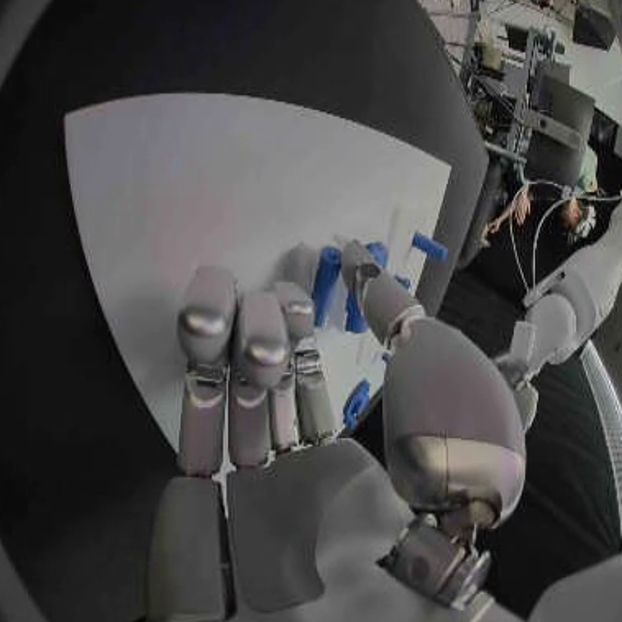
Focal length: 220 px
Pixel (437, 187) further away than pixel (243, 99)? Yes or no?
yes
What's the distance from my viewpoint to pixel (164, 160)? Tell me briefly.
Depth: 0.069 m.
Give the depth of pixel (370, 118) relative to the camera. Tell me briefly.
Approximately 0.133 m.
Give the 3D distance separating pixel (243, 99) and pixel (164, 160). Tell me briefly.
roughly 0.039 m
